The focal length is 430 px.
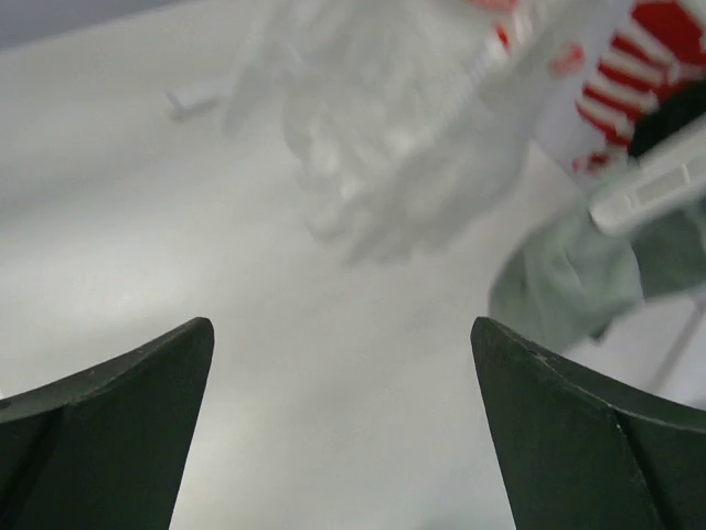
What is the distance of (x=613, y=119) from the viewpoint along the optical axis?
0.513m

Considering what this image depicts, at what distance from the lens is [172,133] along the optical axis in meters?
0.556

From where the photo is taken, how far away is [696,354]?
1.601ft

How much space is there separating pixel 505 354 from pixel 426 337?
0.358 metres

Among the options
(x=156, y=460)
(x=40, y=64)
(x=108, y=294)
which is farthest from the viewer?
(x=40, y=64)

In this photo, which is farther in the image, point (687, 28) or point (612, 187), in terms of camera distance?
point (687, 28)

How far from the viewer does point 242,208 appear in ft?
1.699

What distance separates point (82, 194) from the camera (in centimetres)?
50.4

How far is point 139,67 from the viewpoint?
0.601 meters

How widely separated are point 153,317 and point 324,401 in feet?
0.652

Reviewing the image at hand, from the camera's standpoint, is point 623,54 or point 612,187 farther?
point 623,54

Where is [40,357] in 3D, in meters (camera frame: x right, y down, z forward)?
(-0.308, 0.087, 0.421)

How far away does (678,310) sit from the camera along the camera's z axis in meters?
0.520

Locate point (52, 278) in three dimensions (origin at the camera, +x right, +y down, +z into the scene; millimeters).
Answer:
(-321, 11, 457)

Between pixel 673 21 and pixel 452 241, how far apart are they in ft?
0.999

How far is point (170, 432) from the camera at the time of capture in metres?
0.112

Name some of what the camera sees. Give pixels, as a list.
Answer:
- blurred white sock [386, 166]

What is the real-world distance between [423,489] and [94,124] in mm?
579
